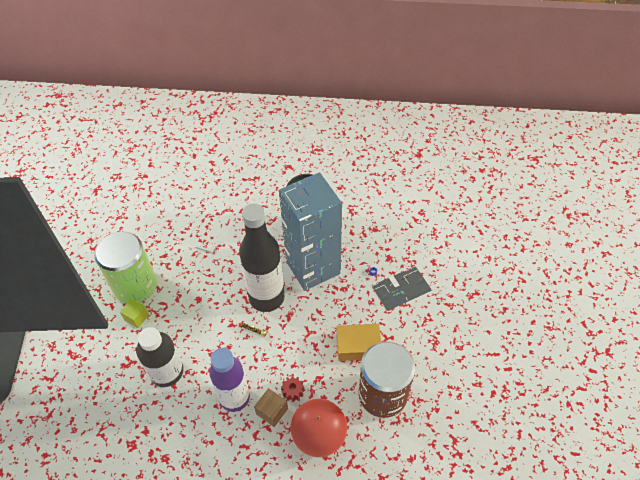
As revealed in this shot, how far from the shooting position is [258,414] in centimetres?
96.0

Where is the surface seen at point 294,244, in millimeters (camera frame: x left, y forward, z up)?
(39, 1013, -7)

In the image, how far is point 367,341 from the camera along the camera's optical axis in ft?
3.293

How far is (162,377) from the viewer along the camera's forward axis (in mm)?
966

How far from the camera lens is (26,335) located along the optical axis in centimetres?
104.9

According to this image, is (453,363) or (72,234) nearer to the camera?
(453,363)

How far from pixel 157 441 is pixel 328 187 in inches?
17.52

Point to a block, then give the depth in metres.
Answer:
(134, 313), 1.036 metres

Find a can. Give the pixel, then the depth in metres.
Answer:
(385,379), 0.882 metres

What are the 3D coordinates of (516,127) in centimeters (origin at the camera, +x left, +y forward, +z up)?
(-38.9, 129.4, 22.2)

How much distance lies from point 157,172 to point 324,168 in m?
0.317

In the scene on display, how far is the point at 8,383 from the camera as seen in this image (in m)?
0.992

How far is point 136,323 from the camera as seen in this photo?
1041 mm

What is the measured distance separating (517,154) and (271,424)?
0.692m

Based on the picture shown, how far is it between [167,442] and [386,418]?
0.321 m

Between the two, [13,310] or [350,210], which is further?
[350,210]

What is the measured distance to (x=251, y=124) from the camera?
130.8 cm

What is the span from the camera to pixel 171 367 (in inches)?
37.73

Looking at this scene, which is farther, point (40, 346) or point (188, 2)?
point (188, 2)
